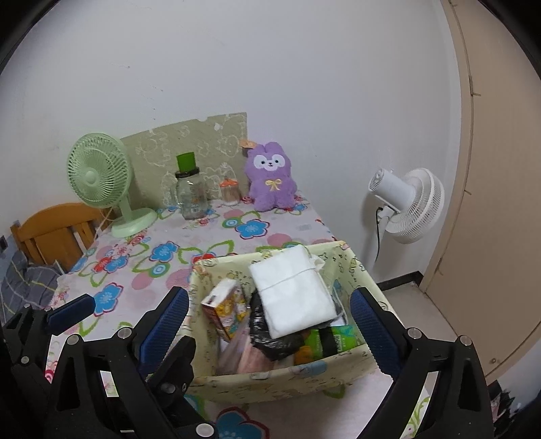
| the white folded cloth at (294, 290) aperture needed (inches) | 3 |
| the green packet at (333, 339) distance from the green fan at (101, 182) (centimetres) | 59 |
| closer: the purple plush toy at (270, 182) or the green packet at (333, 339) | green packet |
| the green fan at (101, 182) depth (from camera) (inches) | 15 |
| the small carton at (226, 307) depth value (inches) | 8 |
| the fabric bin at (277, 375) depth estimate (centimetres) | 12 |
